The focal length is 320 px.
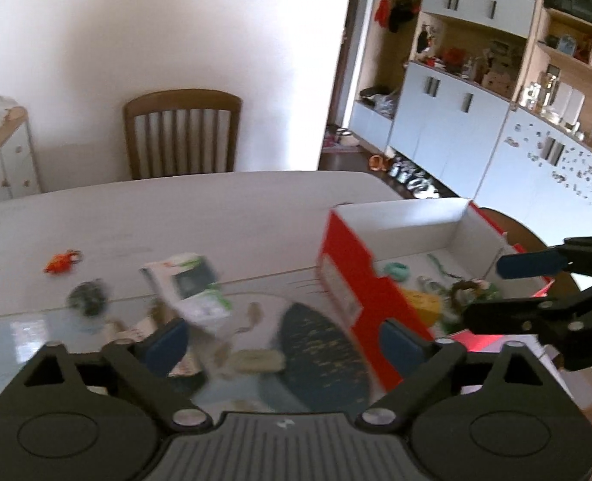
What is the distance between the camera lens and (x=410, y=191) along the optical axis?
2415mm

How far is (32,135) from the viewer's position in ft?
2.85

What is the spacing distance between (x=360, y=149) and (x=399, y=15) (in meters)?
1.42

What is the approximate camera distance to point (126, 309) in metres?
0.35

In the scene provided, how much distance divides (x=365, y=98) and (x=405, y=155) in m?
0.79

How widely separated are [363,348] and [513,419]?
0.32 meters

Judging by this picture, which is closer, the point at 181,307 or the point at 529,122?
the point at 181,307

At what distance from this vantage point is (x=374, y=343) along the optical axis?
333 mm

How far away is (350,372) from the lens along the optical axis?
335 mm

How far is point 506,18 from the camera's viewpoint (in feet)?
4.45

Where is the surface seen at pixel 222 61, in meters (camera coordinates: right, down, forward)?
(-0.272, -0.675, 1.063)

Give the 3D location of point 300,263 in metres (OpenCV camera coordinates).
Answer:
(0.007, 0.034, 0.466)

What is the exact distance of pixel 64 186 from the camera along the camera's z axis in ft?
3.45

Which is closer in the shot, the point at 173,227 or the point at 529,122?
the point at 173,227

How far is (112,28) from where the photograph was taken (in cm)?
79.8

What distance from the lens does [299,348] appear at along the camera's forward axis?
352 mm

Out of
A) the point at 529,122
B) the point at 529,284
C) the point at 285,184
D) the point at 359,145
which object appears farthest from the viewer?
the point at 359,145

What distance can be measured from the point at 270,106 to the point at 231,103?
8.43 inches

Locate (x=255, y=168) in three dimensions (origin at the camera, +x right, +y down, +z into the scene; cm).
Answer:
(-18.3, -32.4, 142.4)

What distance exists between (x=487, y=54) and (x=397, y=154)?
47.49 inches

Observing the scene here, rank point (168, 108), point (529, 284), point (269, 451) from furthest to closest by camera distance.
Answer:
point (168, 108) > point (529, 284) > point (269, 451)

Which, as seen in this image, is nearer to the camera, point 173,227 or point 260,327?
point 260,327

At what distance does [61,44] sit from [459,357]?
1.29 m
